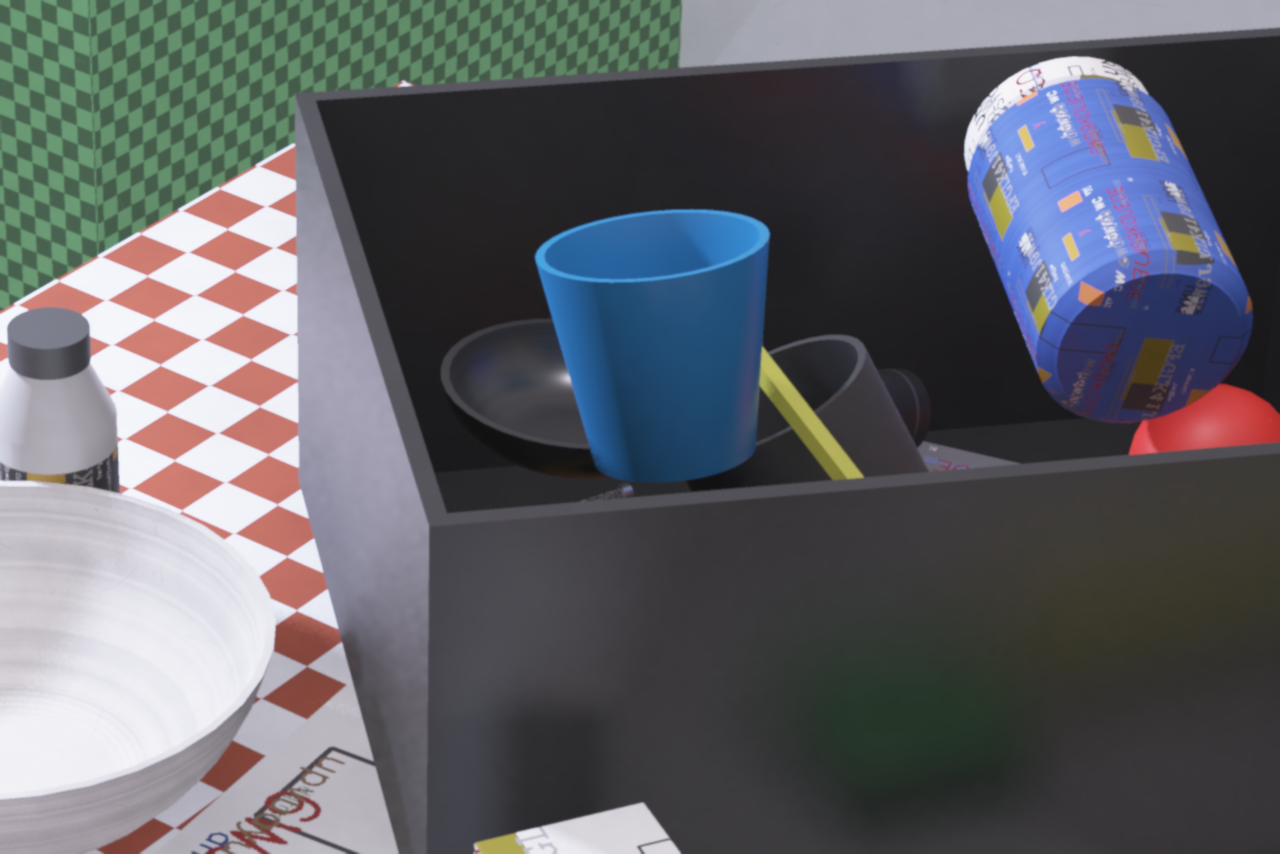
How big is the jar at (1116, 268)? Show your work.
Actual span: about 14.5 cm
Endpoints: (1035, 65), (1174, 411)
Span in the image = sqrt((1174 - 1035)^2 + (411 - 65)^2) = 373 px
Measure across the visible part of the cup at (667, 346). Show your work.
Actual span: about 6.7 cm
Endpoints: (561, 346), (761, 346)
Span in the image = 761 - 561 = 200 px
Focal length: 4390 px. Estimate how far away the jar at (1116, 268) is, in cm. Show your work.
Depth = focal length * actual span / span in the image = 4390 * 14.5 / 373 = 170.7 cm
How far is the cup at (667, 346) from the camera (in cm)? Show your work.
Depth = focal length * actual span / span in the image = 4390 * 6.7 / 200 = 147.1 cm
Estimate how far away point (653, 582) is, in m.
1.408
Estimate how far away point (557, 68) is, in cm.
363.4
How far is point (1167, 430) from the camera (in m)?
1.598
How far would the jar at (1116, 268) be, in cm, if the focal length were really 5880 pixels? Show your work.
Depth = focal length * actual span / span in the image = 5880 * 14.5 / 373 = 228.6 cm
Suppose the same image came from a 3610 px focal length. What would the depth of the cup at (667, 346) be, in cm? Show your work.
Depth = focal length * actual span / span in the image = 3610 * 6.7 / 200 = 120.9 cm
